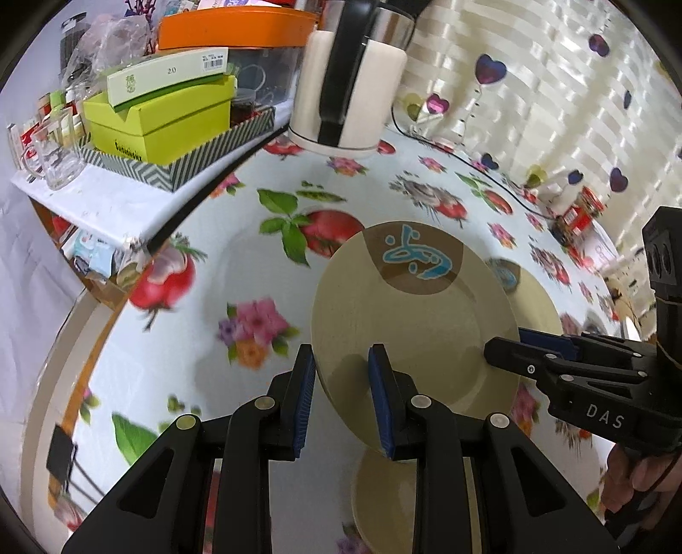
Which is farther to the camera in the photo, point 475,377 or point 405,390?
point 475,377

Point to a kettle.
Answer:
(354, 81)

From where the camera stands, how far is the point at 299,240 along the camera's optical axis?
0.23 m

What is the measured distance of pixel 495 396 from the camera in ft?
0.42

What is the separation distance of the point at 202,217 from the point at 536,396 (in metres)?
0.37

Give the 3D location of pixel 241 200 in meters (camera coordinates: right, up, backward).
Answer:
(-0.100, 0.087, -0.245)

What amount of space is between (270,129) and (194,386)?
1.273 feet

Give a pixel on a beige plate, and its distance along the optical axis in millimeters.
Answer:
(409, 315), 149 millimeters

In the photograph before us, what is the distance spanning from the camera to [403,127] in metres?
0.46

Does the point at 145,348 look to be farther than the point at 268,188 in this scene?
No

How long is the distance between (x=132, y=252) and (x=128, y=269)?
299 mm

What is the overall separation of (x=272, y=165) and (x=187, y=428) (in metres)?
0.30

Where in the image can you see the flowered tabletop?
(205,273)

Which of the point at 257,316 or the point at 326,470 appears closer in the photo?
the point at 326,470

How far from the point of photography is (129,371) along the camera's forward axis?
0.13m

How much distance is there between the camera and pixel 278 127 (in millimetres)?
384

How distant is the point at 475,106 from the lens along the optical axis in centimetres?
36.1

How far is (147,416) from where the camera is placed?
12.3 centimetres

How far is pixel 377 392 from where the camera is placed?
93 mm

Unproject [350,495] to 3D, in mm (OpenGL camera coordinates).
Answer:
(7, -132, -127)
